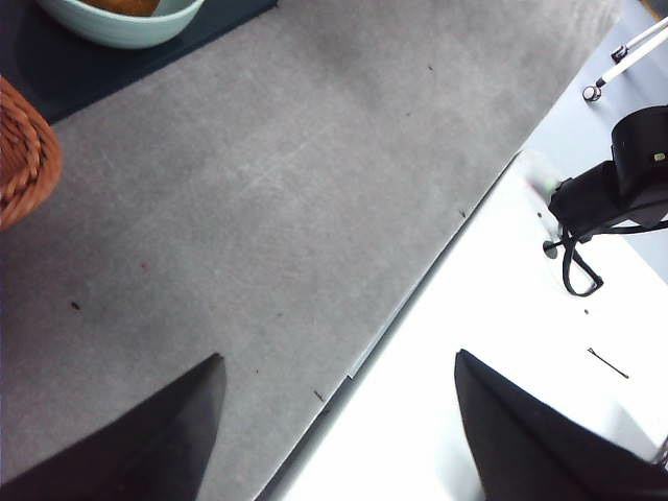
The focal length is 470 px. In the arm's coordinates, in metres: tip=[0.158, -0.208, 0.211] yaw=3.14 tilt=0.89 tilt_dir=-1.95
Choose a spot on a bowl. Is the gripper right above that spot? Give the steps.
Bowl: pixel (108, 28)
Going straight down, the gripper lands at: (212, 430)
Error right in the image ≈ -0.096 m
Error up in the image ≈ 0.213 m
Image right, in the arm's axes = (cos(yaw), sin(yaw)) = (cos(3.14), sin(3.14)) = (-1.000, 0.002)
Image up, in the arm's axes = (-sin(yaw), cos(yaw)) = (-0.002, -1.000)
Move = error right × image right + error up × image up = -0.096 × (-1.000, 0.002) + 0.213 × (-0.002, -1.000) = (0.096, -0.213) m
New position = tip + move = (0.158, -0.208) + (0.096, -0.213) = (0.254, -0.421) m
Length of the move = √(0.096² + (-0.213)²) = 0.234 m
Lined up (within 0.02 m)? 0.234 ≥ 0.02, so no
